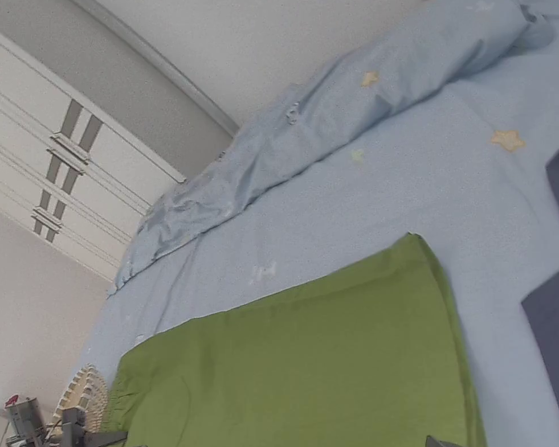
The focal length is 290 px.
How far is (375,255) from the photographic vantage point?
25.7cm

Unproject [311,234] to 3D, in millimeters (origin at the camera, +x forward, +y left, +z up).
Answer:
(388, -41, -14)

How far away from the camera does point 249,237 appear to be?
0.517 meters

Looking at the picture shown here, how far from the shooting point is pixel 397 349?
0.637 feet

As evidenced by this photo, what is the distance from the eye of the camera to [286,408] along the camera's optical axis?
0.214 metres

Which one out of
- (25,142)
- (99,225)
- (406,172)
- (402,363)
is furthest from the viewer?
(99,225)

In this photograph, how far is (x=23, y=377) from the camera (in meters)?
1.948

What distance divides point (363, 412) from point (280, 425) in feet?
0.250

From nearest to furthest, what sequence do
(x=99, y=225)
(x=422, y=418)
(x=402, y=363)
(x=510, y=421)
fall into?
(x=510, y=421) < (x=422, y=418) < (x=402, y=363) < (x=99, y=225)

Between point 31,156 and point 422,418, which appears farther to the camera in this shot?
point 31,156

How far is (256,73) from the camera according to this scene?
1490mm

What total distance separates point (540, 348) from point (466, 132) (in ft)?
0.862

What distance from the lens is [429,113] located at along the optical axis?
39.8 cm

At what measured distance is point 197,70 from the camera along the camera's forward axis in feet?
5.017

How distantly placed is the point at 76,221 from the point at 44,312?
1057mm

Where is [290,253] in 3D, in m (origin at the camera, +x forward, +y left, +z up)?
(0.393, -0.014, -0.039)

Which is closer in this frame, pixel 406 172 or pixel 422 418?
pixel 422 418

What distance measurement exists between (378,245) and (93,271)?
2.700m

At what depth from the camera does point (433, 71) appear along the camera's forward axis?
1.343 feet

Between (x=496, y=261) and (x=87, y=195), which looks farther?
(x=87, y=195)

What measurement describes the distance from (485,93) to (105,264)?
250.4cm

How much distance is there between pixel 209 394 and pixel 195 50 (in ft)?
5.356

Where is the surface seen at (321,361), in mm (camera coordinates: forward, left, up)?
(228, -36, -114)
